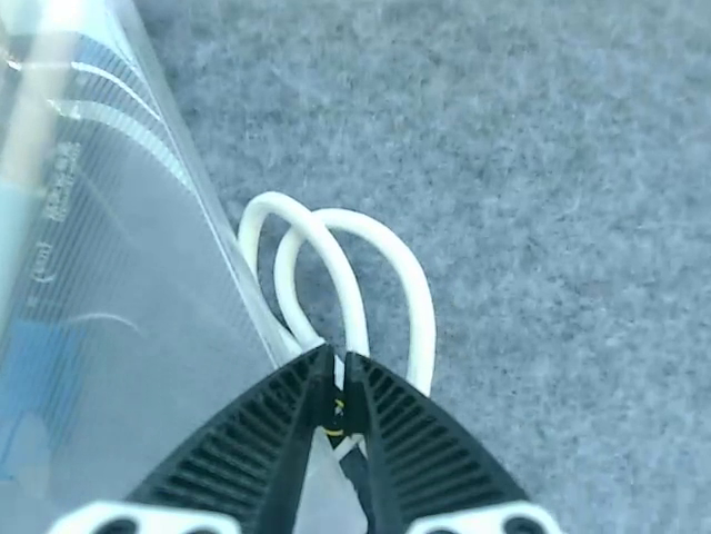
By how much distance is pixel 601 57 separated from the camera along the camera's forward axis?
0.535 feet

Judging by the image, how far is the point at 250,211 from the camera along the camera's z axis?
0.466ft

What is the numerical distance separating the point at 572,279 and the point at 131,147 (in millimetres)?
135

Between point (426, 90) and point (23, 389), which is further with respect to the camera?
point (426, 90)

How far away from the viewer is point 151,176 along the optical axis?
0.477 feet

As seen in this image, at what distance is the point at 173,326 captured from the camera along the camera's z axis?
0.447 feet

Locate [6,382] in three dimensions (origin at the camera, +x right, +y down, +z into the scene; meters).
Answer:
(-0.096, 0.030, 0.133)

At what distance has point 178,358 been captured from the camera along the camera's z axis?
0.134m

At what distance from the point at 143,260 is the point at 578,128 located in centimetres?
13.6

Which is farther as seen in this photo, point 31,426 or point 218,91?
point 218,91

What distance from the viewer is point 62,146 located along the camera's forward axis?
0.147 m

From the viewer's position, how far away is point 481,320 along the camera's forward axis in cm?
14.5

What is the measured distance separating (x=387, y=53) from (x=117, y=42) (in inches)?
3.33

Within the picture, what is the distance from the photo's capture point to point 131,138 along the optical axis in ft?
0.487

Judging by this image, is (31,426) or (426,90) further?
(426,90)

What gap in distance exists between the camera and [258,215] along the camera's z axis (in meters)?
0.142

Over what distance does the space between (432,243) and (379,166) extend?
0.029 meters

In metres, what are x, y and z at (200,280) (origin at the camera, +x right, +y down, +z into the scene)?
(-0.047, 0.004, 0.139)

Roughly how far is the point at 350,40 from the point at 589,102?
0.259ft

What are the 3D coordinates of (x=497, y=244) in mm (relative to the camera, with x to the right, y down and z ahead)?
(38, -7, 150)

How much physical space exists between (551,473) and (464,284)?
56 millimetres
